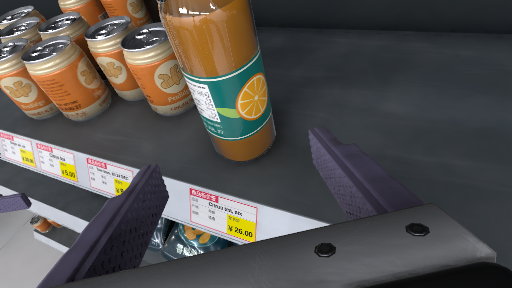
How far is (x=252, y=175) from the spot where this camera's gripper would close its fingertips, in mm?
103

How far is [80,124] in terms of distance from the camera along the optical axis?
396 mm

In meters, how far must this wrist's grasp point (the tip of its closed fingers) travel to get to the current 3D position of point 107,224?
0.08

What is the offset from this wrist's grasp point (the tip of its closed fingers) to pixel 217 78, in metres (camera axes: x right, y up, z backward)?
(-0.017, 0.061, -0.038)

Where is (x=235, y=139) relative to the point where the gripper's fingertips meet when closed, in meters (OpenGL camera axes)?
(-0.007, 0.016, -0.086)

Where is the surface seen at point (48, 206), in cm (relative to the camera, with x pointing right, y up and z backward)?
(-58.9, -17.8, -85.0)

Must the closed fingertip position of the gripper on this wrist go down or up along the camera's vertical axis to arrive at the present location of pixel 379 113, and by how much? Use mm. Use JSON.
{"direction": "up", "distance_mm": 44}

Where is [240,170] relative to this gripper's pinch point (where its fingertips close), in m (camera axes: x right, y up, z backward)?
(-0.004, -0.014, -0.108)

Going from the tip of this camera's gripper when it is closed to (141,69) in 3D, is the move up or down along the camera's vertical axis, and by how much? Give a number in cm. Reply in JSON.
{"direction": "up", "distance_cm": 9.2}

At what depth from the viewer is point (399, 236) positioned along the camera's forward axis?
0.07m

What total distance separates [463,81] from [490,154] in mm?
102

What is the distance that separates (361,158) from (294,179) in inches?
5.90

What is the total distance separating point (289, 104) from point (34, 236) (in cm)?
186.8

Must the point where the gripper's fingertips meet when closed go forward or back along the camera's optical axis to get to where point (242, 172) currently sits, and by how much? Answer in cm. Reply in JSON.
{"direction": "forward", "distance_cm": 10.6}

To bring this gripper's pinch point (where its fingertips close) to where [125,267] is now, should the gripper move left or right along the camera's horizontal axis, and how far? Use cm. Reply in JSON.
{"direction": "left", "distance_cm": 4.0}

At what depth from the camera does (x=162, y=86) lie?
336 mm

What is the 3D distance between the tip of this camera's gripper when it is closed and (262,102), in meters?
0.09

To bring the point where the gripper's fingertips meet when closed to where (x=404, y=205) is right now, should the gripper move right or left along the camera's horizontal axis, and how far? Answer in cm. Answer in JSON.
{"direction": "right", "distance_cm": 5.7}

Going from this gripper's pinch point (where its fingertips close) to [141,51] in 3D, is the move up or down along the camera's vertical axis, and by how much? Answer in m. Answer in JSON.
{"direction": "up", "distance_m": 0.107}

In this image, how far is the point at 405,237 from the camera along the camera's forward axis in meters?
0.06
